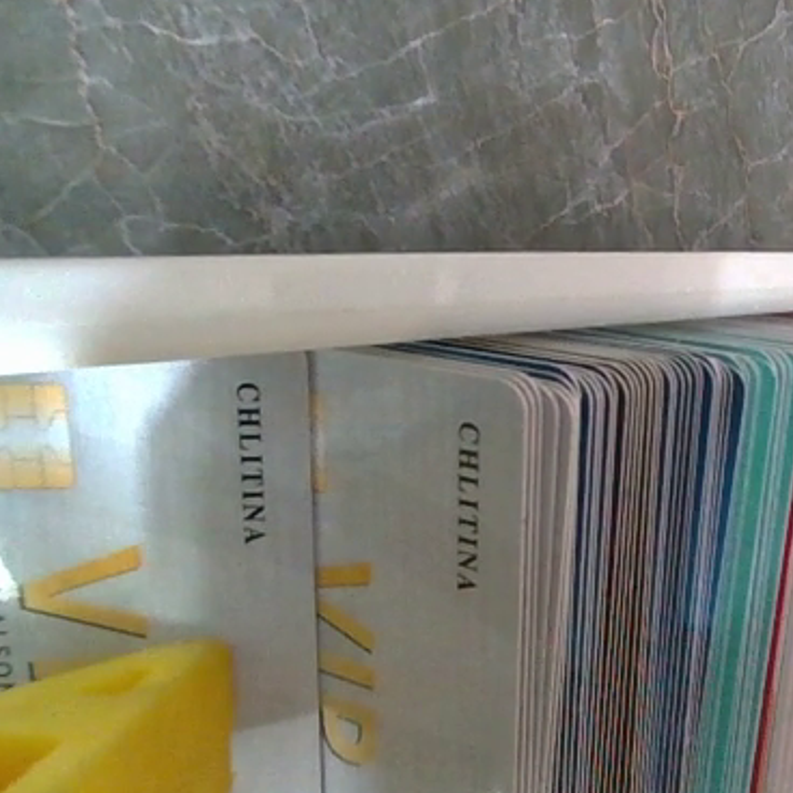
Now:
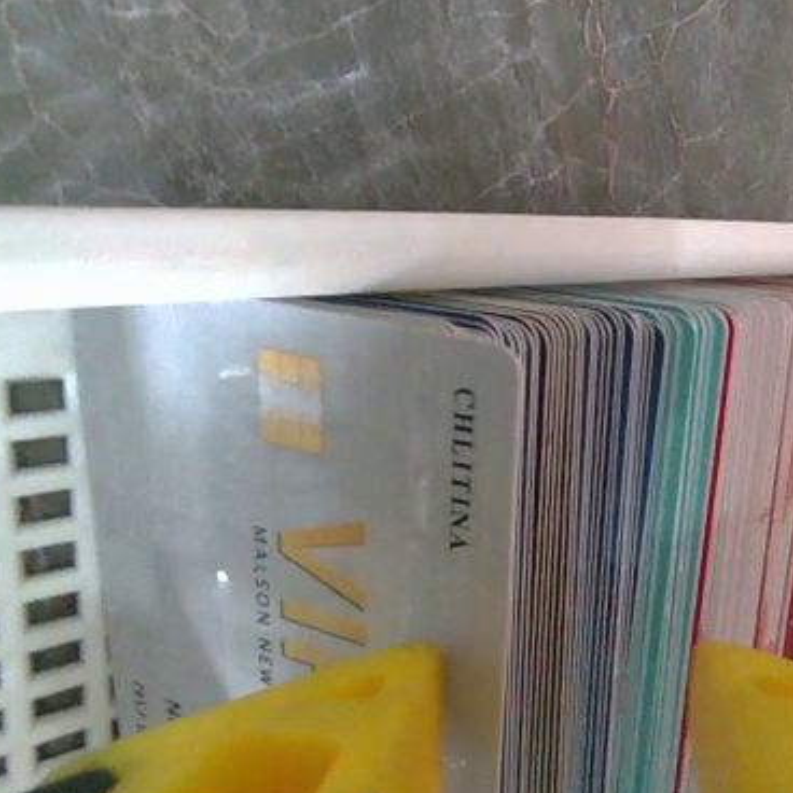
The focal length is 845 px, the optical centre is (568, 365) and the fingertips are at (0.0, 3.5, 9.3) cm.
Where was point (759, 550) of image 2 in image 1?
out of view
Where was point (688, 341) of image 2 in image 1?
[768, 386]
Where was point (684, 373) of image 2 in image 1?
[763, 420]
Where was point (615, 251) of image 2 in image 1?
[682, 289]
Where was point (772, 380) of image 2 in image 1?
out of view
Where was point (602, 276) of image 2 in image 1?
[670, 316]
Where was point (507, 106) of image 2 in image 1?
[574, 131]
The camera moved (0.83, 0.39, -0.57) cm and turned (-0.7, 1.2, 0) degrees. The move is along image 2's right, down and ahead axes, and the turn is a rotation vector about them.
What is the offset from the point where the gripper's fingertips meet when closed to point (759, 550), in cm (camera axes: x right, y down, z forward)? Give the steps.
In image 1: out of view, so can't triangulate
Depth ≈ 12.5 cm
Right of the camera = (x - centre x) * depth / focal length = (759 - 568) * 12.5 / 845 = 2.8 cm
Down from the camera = (y - centre y) * depth / focal length = (550 - 365) * 12.5 / 845 = 2.7 cm
Offset = (right, down, depth) - fingertips = (2.8, 2.7, 12.5) - (0.0, 3.5, 9.3) = (2.8, -0.8, 3.2) cm
Between the fingers? no
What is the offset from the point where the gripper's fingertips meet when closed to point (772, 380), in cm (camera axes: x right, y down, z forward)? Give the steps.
In image 1: out of view, so can't triangulate
Depth ≈ 11.9 cm
Right of the camera = (x - centre x) * depth / focal length = (772 - 568) * 11.9 / 845 = 2.9 cm
Down from the camera = (y - centre y) * depth / focal length = (380 - 365) * 11.9 / 845 = 0.2 cm
Offset = (right, down, depth) - fingertips = (2.9, 0.2, 11.9) - (0.0, 3.5, 9.3) = (2.9, -3.3, 2.6) cm
Between the fingers? no
